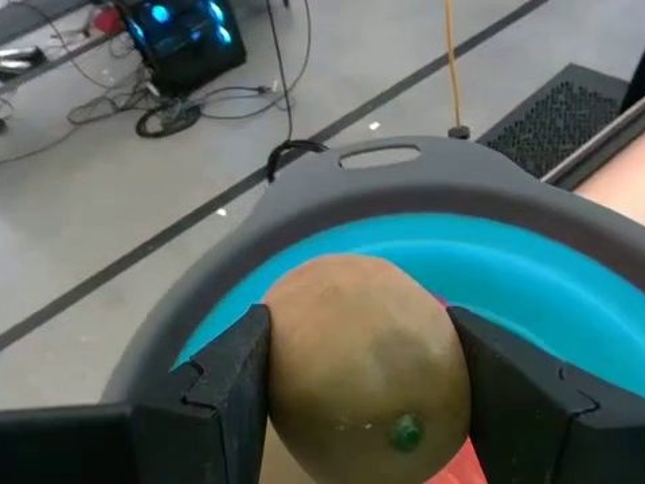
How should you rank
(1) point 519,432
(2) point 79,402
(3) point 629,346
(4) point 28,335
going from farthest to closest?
(4) point 28,335 → (2) point 79,402 → (3) point 629,346 → (1) point 519,432

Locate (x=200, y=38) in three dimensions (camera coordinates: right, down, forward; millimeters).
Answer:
(-603, -1008, 2152)

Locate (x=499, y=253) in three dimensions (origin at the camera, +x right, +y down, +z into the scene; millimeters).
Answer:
(69, 4, 170)

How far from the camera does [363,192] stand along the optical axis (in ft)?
0.555

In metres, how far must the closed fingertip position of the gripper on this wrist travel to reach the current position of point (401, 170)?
0.081

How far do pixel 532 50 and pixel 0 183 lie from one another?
2598 mm

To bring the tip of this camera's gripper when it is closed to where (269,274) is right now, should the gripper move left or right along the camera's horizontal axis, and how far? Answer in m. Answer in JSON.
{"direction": "left", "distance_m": 0.031}

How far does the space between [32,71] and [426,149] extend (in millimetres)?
2693

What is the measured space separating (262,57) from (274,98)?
1.349ft

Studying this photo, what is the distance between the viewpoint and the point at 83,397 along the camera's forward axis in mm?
1330

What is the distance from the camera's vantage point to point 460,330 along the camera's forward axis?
10.0cm

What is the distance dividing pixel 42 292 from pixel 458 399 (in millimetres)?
1888

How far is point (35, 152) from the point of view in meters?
2.192

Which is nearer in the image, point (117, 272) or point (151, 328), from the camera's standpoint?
point (151, 328)

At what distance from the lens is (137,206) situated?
1.813 metres

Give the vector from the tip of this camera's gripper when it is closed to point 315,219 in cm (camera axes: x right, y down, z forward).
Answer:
(-1.3, -2.9, 6.1)

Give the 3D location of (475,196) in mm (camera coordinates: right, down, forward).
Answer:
(57, -17, 163)

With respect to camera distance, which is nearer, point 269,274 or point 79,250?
point 269,274

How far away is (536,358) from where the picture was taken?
77 mm

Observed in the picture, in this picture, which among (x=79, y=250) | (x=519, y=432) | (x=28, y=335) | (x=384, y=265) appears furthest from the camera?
(x=79, y=250)

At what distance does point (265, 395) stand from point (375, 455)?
0.086 ft

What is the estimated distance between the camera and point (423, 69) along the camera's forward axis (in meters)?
2.041

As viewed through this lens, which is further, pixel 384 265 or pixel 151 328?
pixel 151 328

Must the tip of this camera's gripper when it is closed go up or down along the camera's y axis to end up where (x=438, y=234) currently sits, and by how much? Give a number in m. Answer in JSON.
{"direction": "up", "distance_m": 0.023}

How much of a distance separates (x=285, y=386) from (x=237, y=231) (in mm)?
92

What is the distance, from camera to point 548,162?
0.799 metres

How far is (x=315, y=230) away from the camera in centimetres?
17.2
